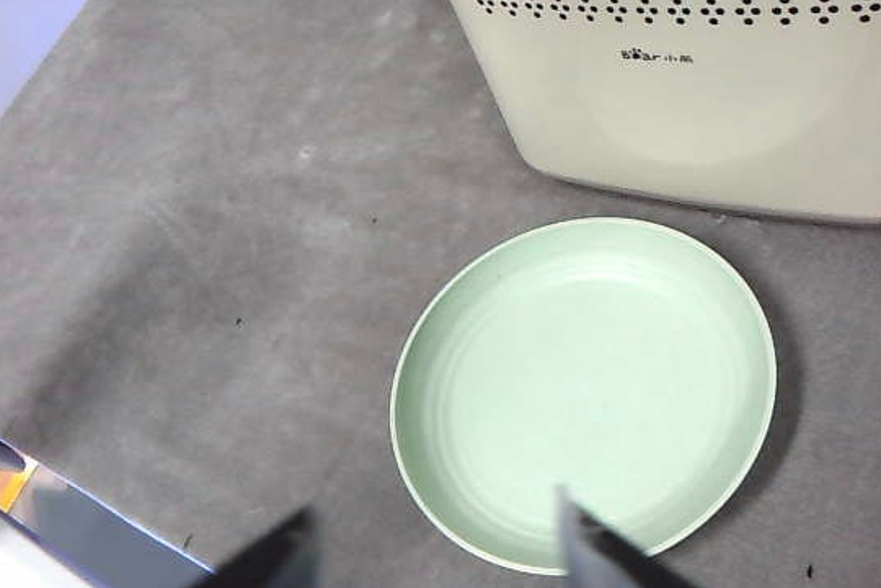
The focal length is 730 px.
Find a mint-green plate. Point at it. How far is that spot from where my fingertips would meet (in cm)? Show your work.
Where the fingertips would meet: at (444, 521), depth ≈ 13.4 cm
Mint-green plate: at (597, 361), depth ≈ 39.2 cm
Ahead = object depth - fingertip depth = 39.2 - 13.4 = 25.8 cm
Right of the fingertips ≈ 8.1 cm
Down from the fingertips ≈ -3.6 cm
Distance = sqrt(ahead^2 + right^2 + down^2) = sqrt(25.8^2 + 8.1^2 + (-3.6)^2) = 27.3 cm
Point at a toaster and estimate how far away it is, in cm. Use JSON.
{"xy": [793, 103], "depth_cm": 30.6}
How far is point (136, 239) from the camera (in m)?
0.604
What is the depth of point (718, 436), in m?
0.351
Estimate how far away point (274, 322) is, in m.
0.506
